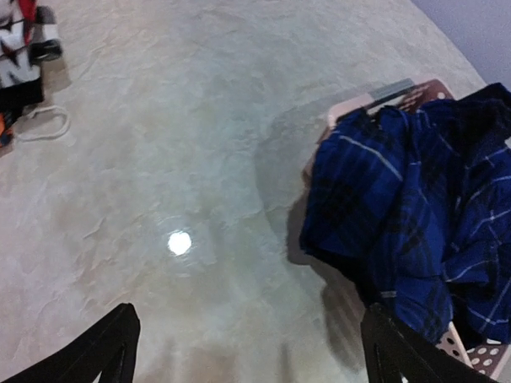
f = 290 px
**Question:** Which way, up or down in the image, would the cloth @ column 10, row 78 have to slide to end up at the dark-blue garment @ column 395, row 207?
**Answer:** down

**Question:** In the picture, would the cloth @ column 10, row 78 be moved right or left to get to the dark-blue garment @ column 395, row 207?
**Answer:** right

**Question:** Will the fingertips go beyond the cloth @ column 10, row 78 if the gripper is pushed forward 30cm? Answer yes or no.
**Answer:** yes

